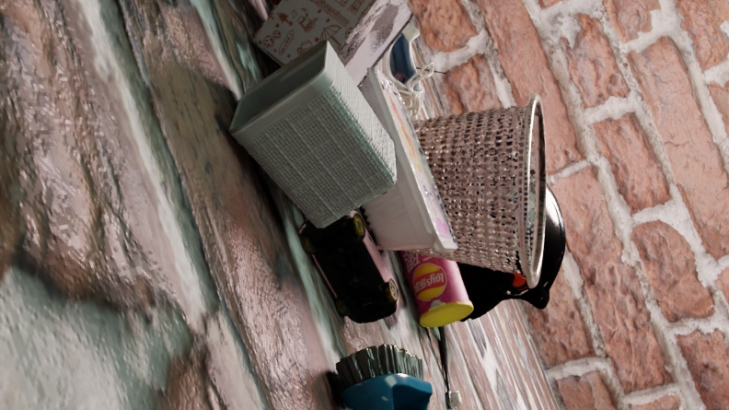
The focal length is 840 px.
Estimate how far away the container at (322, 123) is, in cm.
67.2
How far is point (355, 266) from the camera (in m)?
0.711
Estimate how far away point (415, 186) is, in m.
0.753
